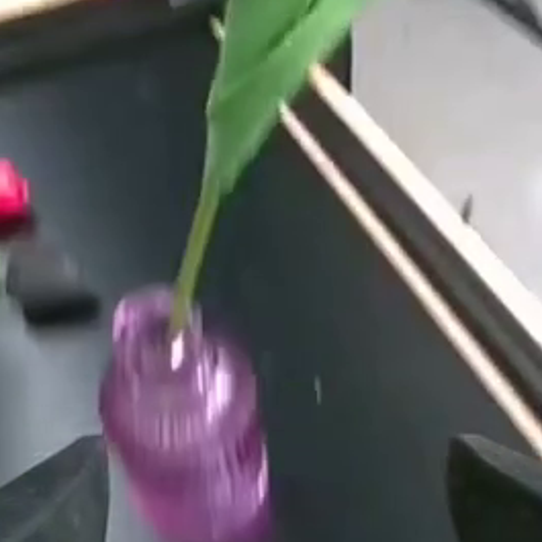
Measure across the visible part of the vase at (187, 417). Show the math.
Real size ≈ 5.6 cm
Edges: (105, 431), (257, 407)
Size in pixels = √((257 − 105)² + (431 − 407)²) = 154 px
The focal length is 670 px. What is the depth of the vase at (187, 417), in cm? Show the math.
Depth = focal length × real size ÷ size in pixels = 670 × 5.6 ÷ 154 = 24.4 cm
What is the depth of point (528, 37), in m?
1.988
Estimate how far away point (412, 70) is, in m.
1.928
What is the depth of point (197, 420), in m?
0.239
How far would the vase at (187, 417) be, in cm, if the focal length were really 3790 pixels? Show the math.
Depth = focal length × real size ÷ size in pixels = 3790 × 5.6 ÷ 154 = 137.8 cm
